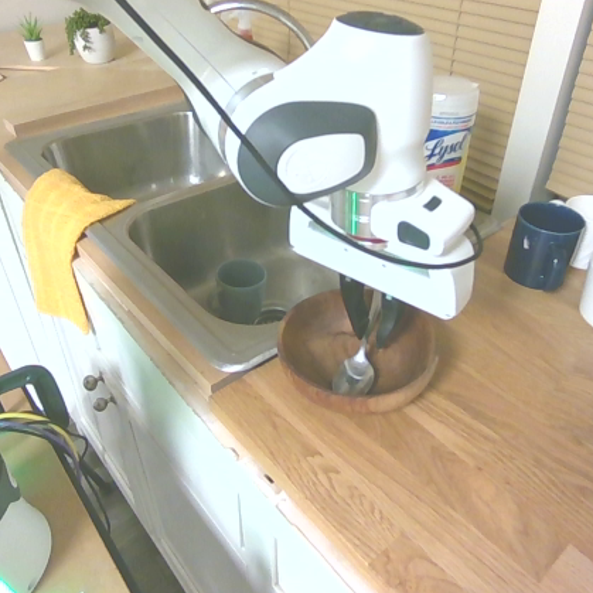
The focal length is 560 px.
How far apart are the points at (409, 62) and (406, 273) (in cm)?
19.0
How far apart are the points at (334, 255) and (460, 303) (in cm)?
13.7
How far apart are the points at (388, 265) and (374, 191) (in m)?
0.089
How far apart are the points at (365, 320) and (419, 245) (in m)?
0.185
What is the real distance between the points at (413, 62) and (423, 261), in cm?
16.3
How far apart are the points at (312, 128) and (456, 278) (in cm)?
18.9
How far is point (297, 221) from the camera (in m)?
0.583
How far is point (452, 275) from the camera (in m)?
0.474
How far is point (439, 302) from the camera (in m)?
0.505
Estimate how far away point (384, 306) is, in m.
0.571
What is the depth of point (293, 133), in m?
0.388
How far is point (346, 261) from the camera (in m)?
0.564
